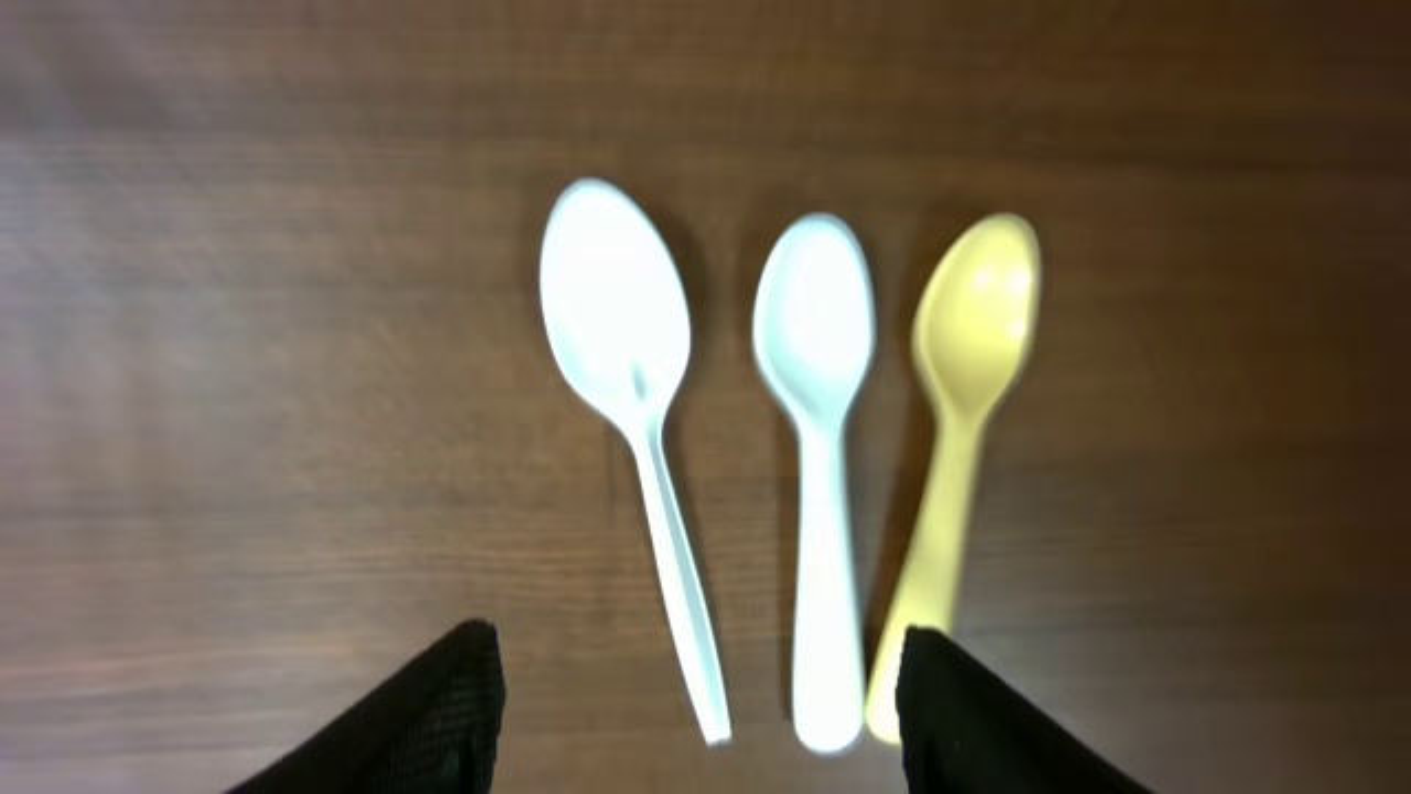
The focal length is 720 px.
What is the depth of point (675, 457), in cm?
20.8
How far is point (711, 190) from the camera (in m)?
0.197
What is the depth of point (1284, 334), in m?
0.224
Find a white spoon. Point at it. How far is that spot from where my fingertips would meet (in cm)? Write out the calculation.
Where the fingertips would meet: pixel (697, 657), depth: about 9.5 cm
White spoon: pixel (609, 283), depth: about 18.4 cm
Forward = object depth - fingertip depth = 18.4 - 9.5 = 8.9 cm
Right of the fingertips: about -2.3 cm
Down from the fingertips: about -6.3 cm
Total distance = sqrt(forward^2 + right^2 + down^2) = sqrt(8.9^2 + (-2.3)^2 + (-6.3)^2) = 11.1 cm
